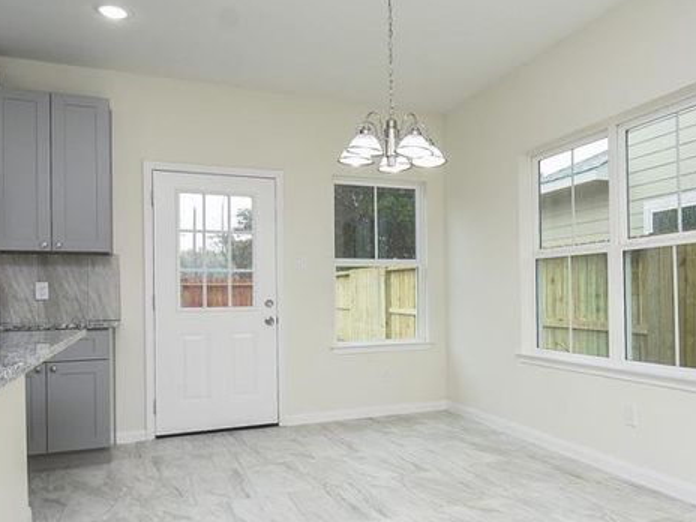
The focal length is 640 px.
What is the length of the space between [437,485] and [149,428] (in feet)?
8.13

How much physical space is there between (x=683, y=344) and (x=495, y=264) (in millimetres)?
1898

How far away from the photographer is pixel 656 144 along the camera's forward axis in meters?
3.46

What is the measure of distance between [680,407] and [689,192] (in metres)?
1.15

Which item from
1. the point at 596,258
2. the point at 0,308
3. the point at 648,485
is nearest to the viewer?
the point at 648,485

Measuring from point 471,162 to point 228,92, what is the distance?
2.07 meters

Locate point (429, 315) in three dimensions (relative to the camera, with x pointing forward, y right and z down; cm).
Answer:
(578, 77, 51)

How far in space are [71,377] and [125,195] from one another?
1390mm

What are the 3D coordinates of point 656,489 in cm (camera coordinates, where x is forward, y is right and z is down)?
(320, 167, 124)

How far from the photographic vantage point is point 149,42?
4514 mm

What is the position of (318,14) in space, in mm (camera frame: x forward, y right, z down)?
(3942, -151, -1486)

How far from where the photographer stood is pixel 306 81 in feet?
16.9

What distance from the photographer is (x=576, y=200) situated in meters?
4.17

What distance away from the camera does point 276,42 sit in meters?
4.40

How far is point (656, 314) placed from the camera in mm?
3426

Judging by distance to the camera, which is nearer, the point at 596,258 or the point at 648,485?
the point at 648,485

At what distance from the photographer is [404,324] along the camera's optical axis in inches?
230

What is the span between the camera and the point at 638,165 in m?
3.59

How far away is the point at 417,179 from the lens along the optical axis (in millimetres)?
5814

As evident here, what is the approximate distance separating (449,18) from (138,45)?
6.94ft

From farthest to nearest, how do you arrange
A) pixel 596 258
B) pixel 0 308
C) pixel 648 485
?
pixel 0 308 > pixel 596 258 > pixel 648 485

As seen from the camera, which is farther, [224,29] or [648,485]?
[224,29]
